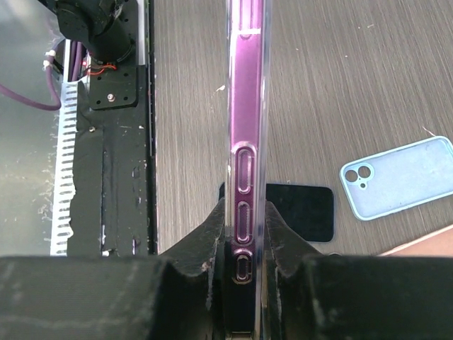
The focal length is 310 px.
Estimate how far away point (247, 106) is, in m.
0.08
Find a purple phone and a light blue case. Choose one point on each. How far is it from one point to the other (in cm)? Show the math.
Purple phone: at (248, 27), depth ≈ 7.2 cm
Light blue case: at (415, 173), depth ≈ 39.1 cm
Gap in the image plane ≈ 21.3 cm
Depth gap = 39.1 - 7.2 = 31.9 cm
Distance = sqrt(gap in the image plane^2 + depth gap^2) = sqrt(21.3^2 + 31.9^2) = 38.4 cm
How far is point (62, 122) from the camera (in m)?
0.44
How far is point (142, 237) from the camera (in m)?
0.39
